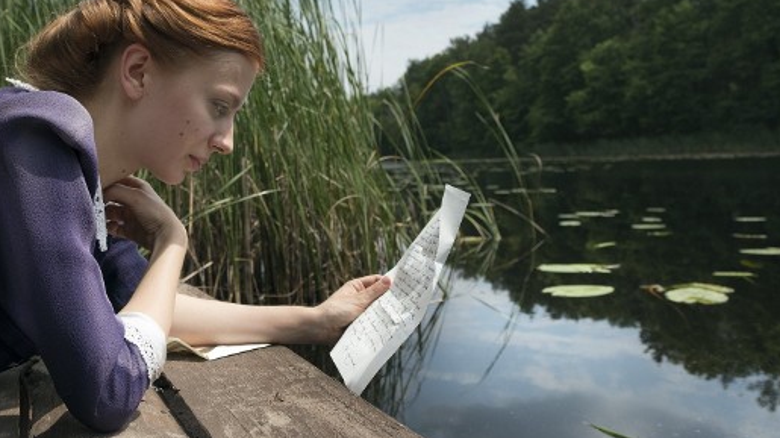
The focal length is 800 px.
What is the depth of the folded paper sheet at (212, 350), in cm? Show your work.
Edges: (168, 341), (269, 346)
True span ~ 16.3 cm
Span in the image = sqrt((269 - 168)**2 + (346 - 341)**2) = 101 px
Depth = focal length * true span / span in the image = 800 * 16.3 / 101 = 129.1 cm
